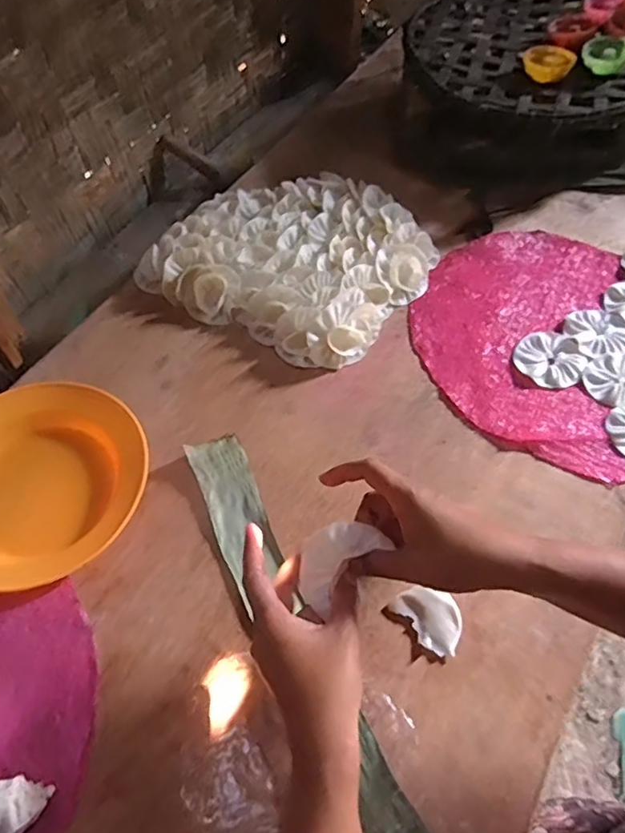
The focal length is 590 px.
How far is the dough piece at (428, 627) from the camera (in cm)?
51.6
